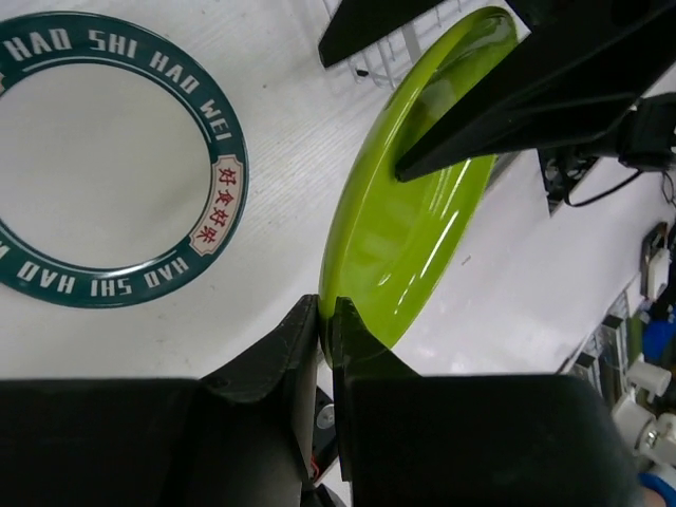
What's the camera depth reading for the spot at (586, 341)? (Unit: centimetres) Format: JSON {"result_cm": 83.8}
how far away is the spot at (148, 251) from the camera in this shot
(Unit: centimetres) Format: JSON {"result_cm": 29.0}
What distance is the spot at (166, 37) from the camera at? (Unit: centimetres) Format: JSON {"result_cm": 26.7}
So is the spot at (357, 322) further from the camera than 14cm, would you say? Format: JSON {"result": false}
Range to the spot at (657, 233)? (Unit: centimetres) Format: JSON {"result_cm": 88.3}
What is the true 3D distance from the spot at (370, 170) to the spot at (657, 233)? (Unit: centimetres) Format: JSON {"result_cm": 101.8}
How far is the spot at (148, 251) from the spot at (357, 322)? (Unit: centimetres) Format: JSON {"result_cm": 22.7}
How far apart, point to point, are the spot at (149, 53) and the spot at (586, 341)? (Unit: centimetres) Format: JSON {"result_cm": 90.3}
